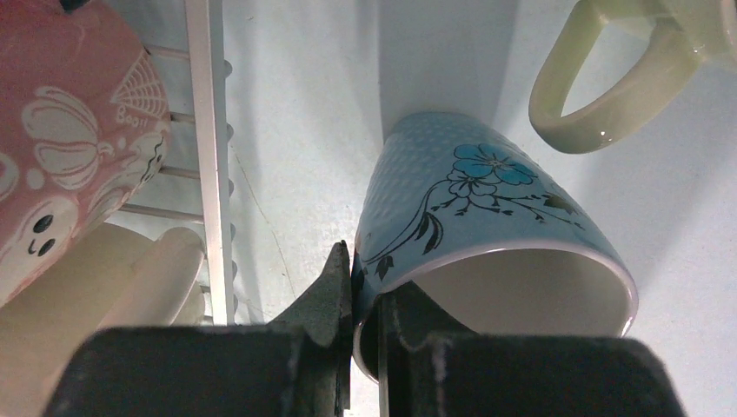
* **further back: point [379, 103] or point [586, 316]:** point [379, 103]
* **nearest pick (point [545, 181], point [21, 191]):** point [21, 191]
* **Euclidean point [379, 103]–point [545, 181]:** 0.09 metres
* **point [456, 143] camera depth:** 0.13 metres
